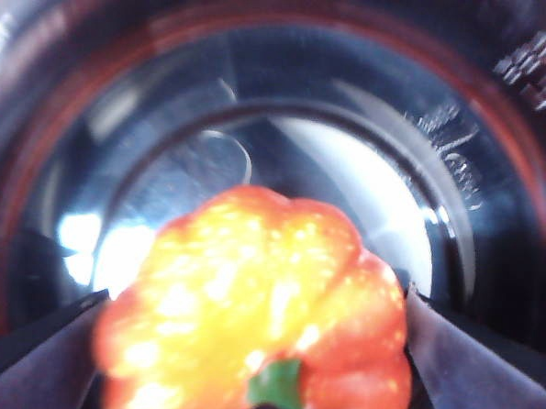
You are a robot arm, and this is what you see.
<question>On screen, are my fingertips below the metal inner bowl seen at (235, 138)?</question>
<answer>yes</answer>
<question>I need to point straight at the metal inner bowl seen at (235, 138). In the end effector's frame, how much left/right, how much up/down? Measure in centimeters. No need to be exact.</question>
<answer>left: 1, up: 4</answer>
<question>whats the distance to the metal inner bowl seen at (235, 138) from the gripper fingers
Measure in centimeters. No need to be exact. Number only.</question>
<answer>6</answer>
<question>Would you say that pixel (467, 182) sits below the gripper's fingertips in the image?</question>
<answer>no</answer>
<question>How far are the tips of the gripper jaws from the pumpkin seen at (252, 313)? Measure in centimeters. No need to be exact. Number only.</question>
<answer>5</answer>
